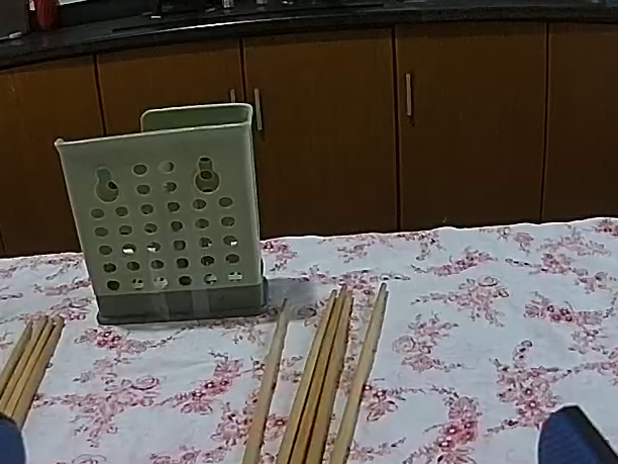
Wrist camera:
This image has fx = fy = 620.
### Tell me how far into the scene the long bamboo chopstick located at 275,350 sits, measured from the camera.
Its depth is about 40.3 cm.

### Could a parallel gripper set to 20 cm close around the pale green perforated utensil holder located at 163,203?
Yes.

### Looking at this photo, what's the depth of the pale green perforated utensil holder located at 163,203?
Somewhere near 41.7 cm.

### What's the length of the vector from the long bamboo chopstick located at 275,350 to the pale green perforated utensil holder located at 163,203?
Just about 12.4 cm.

